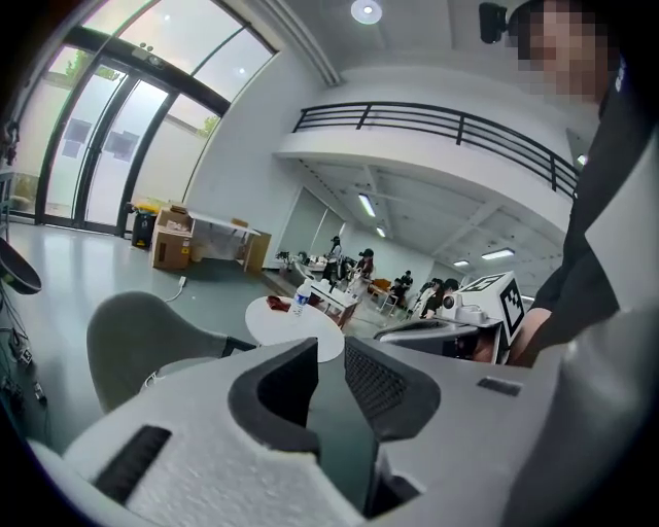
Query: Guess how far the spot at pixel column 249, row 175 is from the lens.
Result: 2.493 m
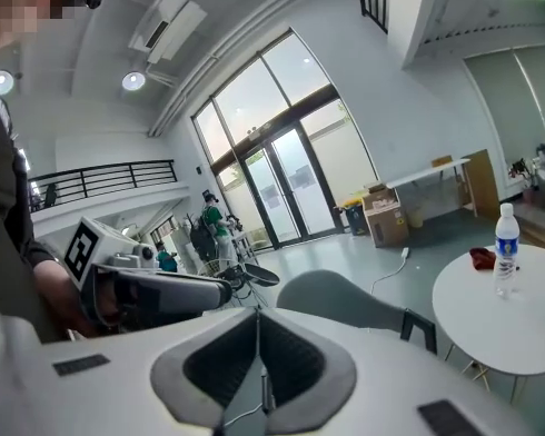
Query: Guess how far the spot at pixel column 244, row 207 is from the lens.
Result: 4.017 m
